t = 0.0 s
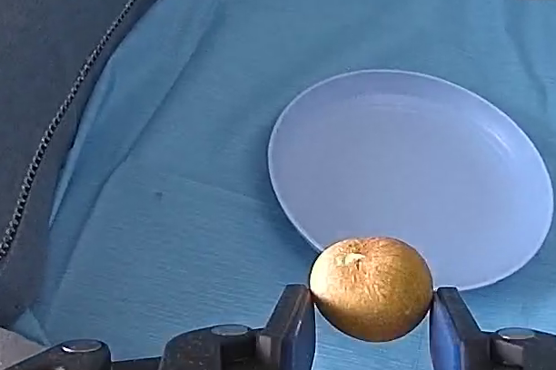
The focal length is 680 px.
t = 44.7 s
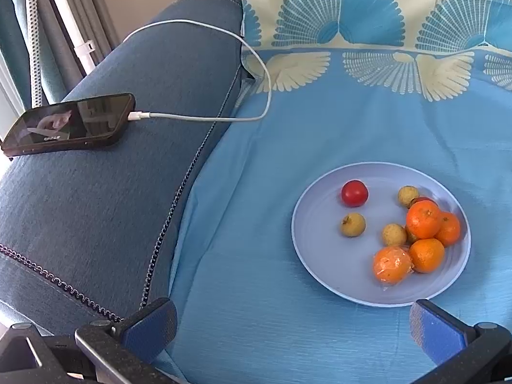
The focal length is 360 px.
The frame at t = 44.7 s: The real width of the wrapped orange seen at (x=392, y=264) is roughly 0.039 meters.
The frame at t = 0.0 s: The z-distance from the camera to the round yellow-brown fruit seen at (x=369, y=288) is 0.140 meters.
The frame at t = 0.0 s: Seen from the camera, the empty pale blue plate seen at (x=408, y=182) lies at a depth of 0.468 meters.
